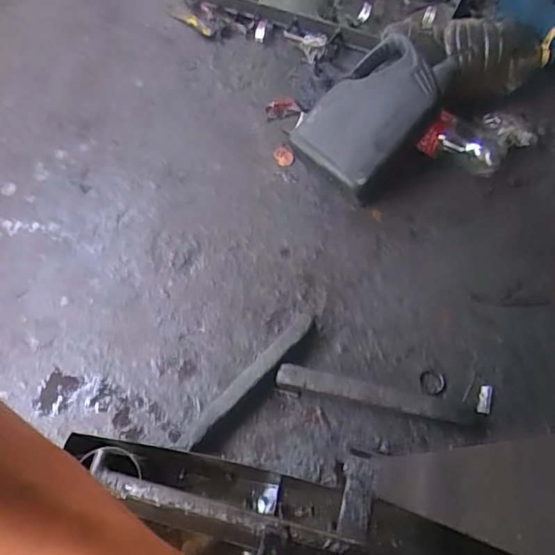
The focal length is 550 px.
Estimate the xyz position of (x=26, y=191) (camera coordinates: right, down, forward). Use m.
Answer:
(-0.561, -0.192, 1.221)

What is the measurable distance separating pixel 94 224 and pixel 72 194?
0.378 feet

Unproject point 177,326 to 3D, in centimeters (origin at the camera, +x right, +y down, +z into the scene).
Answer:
(-18.9, 9.2, 102.5)

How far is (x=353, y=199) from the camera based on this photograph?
3.725ft

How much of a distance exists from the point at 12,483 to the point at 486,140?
112.1cm

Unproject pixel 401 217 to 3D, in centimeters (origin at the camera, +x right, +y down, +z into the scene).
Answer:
(25.7, -12.5, 113.0)

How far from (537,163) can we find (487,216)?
0.705 feet

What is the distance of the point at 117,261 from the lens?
1113 millimetres

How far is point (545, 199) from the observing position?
1.09 metres

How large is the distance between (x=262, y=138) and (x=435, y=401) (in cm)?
68.0

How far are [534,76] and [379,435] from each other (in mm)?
884

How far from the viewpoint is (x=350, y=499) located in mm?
718

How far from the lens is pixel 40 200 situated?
1.21m

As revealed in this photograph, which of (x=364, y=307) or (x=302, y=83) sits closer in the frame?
(x=364, y=307)

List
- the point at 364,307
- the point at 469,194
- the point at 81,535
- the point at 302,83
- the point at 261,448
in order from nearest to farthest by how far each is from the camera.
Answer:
the point at 81,535, the point at 261,448, the point at 364,307, the point at 469,194, the point at 302,83

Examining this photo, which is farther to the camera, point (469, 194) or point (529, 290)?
point (469, 194)

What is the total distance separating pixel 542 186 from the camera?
3.690 feet

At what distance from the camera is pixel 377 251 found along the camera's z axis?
109.9 centimetres

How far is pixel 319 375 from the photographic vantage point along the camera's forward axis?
3.080 feet

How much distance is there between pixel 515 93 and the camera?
4.028ft

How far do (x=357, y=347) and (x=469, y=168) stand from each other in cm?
46.6

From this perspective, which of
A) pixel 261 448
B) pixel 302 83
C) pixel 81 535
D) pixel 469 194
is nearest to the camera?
pixel 81 535
